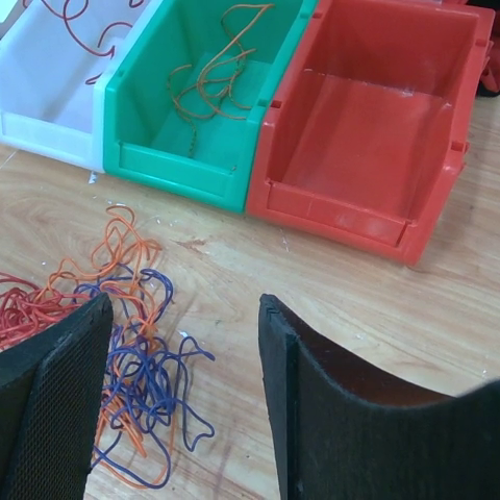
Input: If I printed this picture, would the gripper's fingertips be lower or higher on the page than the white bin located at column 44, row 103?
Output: The gripper's fingertips are lower in the picture.
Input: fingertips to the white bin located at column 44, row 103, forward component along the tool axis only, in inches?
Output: Around 11.8 in to go.
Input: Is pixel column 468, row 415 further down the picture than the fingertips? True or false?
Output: True.
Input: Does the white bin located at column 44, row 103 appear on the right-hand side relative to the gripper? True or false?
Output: False
